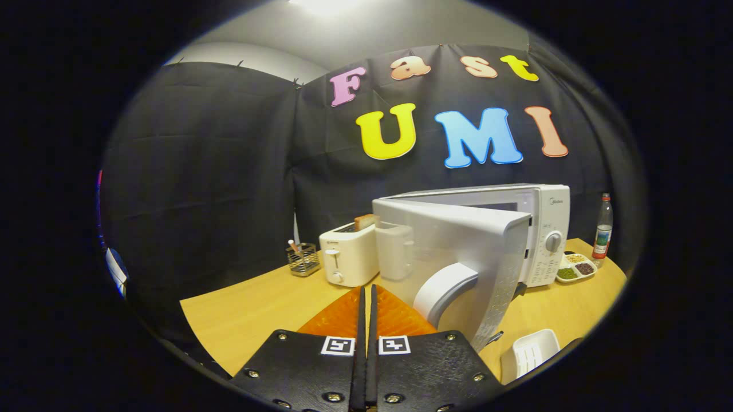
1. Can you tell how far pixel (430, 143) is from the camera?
72.7 cm
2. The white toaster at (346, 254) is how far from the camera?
42.4 cm
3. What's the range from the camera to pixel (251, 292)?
43.1 cm
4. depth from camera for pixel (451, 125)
67.5 cm
